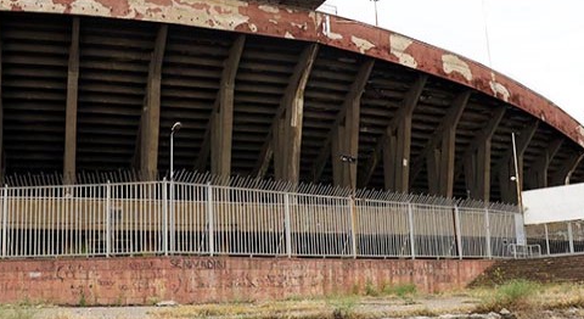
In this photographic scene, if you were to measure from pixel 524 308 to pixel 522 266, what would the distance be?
8789 mm

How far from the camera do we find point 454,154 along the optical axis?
31834 millimetres

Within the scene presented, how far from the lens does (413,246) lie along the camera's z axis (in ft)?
71.4

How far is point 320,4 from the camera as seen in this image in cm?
2940

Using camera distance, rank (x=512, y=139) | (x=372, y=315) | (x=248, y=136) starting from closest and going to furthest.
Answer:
(x=372, y=315) < (x=248, y=136) < (x=512, y=139)

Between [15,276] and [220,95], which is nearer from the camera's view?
[15,276]

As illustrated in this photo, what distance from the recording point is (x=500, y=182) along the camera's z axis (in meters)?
36.9

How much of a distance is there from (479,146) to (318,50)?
36.2ft

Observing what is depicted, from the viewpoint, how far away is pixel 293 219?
19.0m

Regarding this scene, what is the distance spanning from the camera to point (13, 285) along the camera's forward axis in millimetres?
15931

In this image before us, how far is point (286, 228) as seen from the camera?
1871 cm

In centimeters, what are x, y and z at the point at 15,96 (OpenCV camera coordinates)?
(-827, -187, 2373)

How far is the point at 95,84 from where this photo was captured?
78.9ft

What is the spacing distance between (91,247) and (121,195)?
4.20 feet

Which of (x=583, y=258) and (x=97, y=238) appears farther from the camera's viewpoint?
(x=583, y=258)

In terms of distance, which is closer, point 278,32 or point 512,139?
point 278,32

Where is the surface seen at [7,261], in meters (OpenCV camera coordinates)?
(-5.73, 2.05, 16.04)

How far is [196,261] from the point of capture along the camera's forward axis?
1669cm

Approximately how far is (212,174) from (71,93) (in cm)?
484

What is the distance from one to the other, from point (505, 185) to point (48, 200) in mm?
24723

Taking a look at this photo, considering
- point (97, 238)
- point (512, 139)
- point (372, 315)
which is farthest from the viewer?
point (512, 139)

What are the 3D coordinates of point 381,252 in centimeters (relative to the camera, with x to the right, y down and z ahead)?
(231, 240, 2103)

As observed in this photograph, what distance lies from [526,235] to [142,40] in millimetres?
14221
